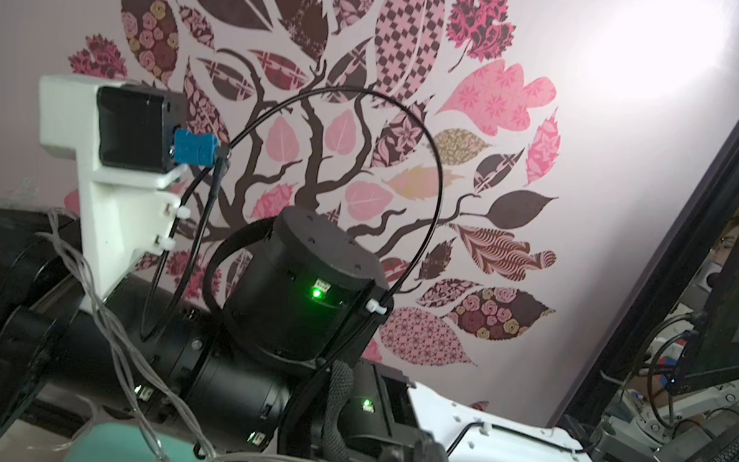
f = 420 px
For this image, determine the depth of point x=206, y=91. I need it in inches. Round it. 23 inches.
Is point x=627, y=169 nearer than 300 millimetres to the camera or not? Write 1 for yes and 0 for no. 0
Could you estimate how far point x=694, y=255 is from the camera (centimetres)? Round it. 55 centimetres.
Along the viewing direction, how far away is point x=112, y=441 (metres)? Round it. 0.50 metres.
